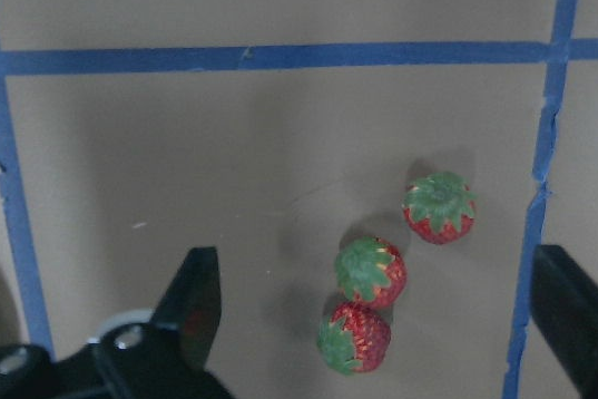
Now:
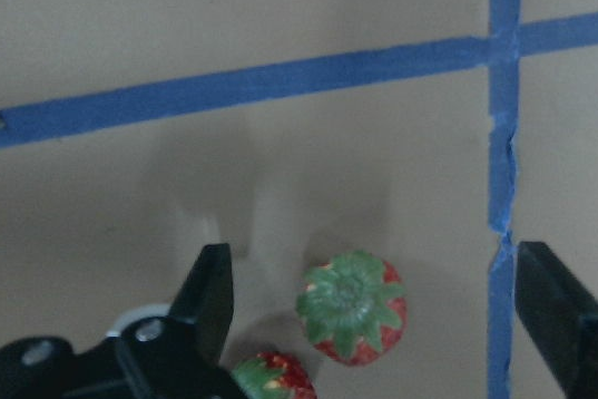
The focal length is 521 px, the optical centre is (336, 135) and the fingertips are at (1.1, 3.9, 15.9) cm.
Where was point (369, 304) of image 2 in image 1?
[455, 199]
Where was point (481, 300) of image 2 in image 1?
[520, 228]
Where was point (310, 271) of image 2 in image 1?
[413, 180]
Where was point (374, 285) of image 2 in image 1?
[459, 190]
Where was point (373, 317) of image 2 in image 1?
[458, 208]
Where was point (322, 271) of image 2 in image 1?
[422, 180]
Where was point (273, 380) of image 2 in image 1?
[381, 248]
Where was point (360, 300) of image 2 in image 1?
[449, 197]
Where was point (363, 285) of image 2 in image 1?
[452, 189]
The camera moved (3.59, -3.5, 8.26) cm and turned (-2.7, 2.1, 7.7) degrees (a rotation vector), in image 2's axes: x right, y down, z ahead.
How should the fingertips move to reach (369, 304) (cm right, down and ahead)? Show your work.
Match in image 1: (455, 199)
Lens distortion: small
Corrected for the turn = (455, 199) rotated by (2.7, -2.1, -7.7) degrees = (440, 159)
Parallax in y = 159 - 304 = -145 px
Pixels from centre = 159 - 135 = 24 px
Depth = (focal length * move down - pixels from centre * move ahead) / parallax = (521 * (-3.5) - 24 * 8.26) / (-145) = (-1823.5 - 198.24) / (-145) = -2021.74 / (-145) = 13.9 cm
Right of the camera = (x - centre x) * depth / focal length = (369 - 336) * 13.9 / 521 = 0.9 cm
Down from the camera = (y - centre y) * depth / focal length = (304 - 135) * 13.9 / 521 = 4.5 cm
Offset = (right, down, depth) - fingertips = (0.9, 4.5, 13.9) - (1.1, 3.9, 15.9) = (-0.2, 0.6, -2.0) cm
Would the fingertips close on that exact spot? yes
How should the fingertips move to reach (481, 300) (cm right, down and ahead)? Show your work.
Match in image 1: (520, 228)
Lens distortion: small
Corrected for the turn = (520, 228) rotated by (2.7, -2.1, -7.7) degrees = (507, 178)
Parallax in y = 178 - 300 = -122 px
Pixels from centre = 178 - 135 = 43 px
Depth = (focal length * move down - pixels from centre * move ahead) / parallax = (521 * (-3.5) - 43 * 8.26) / (-122) = (-1823.5 - 355.18) / (-122) = -2178.68 / (-122) = 17.9 cm
Right of the camera = (x - centre x) * depth / focal length = (481 - 336) * 17.9 / 521 = 5.0 cm
Down from the camera = (y - centre y) * depth / focal length = (300 - 135) * 17.9 / 521 = 5.7 cm
Offset = (right, down, depth) - fingertips = (5.0, 5.7, 17.9) - (1.1, 3.9, 15.9) = (3.9, 1.8, 2.0) cm
Would the fingertips close on that exact spot? no
